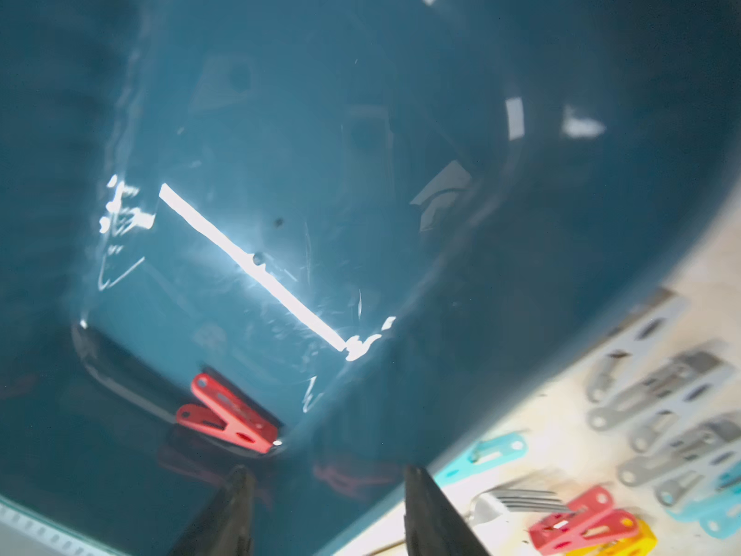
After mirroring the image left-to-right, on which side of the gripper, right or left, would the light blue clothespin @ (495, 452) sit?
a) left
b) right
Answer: a)
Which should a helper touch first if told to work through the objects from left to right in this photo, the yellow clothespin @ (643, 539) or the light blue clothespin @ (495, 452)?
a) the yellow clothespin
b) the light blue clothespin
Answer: b)
